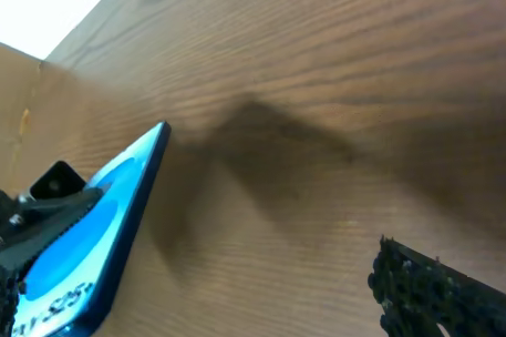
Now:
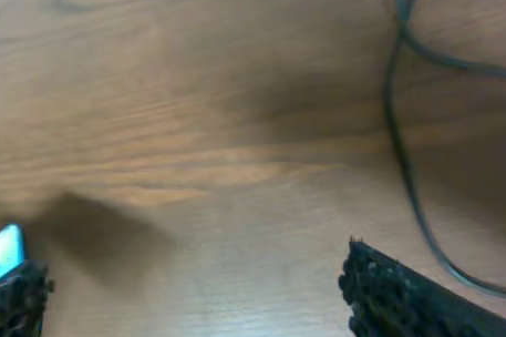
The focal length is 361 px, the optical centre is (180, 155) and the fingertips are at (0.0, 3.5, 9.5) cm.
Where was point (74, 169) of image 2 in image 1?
[258, 85]
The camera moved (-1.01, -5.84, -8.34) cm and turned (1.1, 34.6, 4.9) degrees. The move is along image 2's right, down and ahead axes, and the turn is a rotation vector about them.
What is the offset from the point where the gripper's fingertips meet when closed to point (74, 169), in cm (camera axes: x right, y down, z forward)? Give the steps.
Same point in image 1: (258, 85)
Lens distortion: small
Corrected for the turn = (258, 85) rotated by (-1.1, -34.6, -4.9) degrees = (25, 91)
Parallax in y = 91 − 169 = -78 px
Pixels from centre = 91 − 155 = -64 px
Depth = (focal length × move down − pixels from centre × move ahead) ÷ parallax = (361 × (-5.84) − (-64) × (-8.34)) ÷ (-78) = (-2108.24 − 533.76) ÷ (-78) = -2642 ÷ (-78) = 33.9 cm
Right of the camera = (x − centre x) × depth ÷ focal length = (74 − 180) × 33.9 ÷ 361 = -10.0 cm
Down from the camera = (y − centre y) × depth ÷ focal length = (169 − 155) × 33.9 ÷ 361 = 1.3 cm
From the fingertips = (right, down, depth) − fingertips = (-10.0, 1.3, 33.9) − (0.0, 3.5, 9.5) = (-10.0, -2.2, 24.4) cm
Would closing now pinch that exact spot? no
